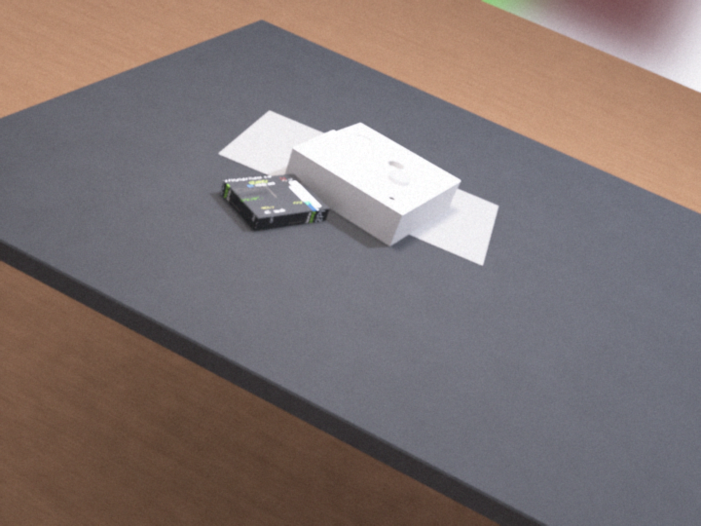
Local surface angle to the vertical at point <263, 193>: 90 deg
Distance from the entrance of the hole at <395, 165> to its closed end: 0.4 inches
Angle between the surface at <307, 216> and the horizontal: 89 deg
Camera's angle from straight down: 57 deg
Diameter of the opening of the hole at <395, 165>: 1.1 inches
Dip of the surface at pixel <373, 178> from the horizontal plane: 0 deg
